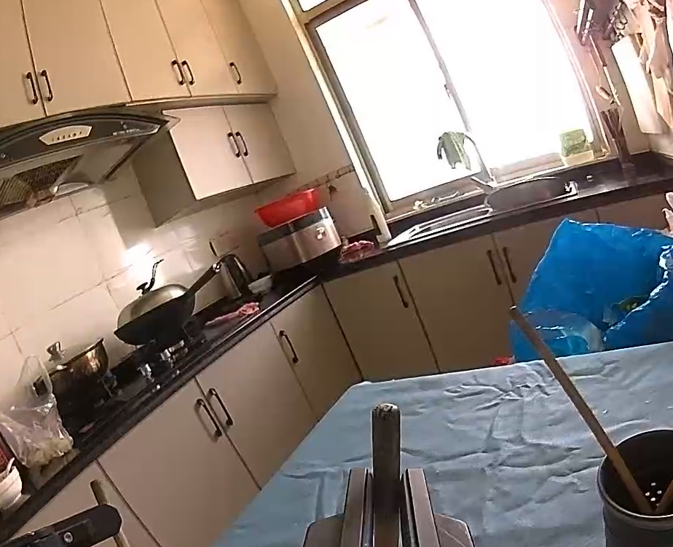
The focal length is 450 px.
(1) Is it the case that point (487, 50) lies farther from the camera than point (615, 186)?
A) Yes
B) No
Solution: A)
(2) Tell me the distance from the viewpoint to point (129, 374).
A) 0.7 metres
B) 2.9 metres
C) 1.4 metres
D) 6.0 metres
Solution: C)
(3) Tell me if point (343, 138) is farther away than point (205, 126).
A) No
B) Yes
Solution: B)
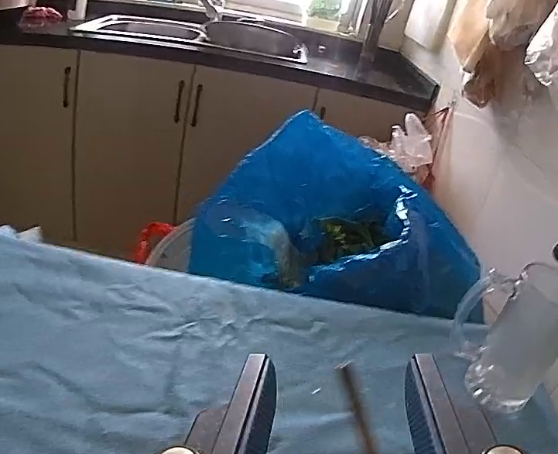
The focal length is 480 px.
(4) Is it the case that point (426, 88) lies farther from the camera than point (415, 326)?
A) Yes
B) No
Solution: A)
(5) Tell me the distance from the viewpoint to point (133, 241).
A) 3.0 metres
B) 1.6 metres
C) 5.5 metres
Solution: B)
(6) Tell me if point (126, 387) is farther away than point (447, 304).
A) Yes
B) No
Solution: B)
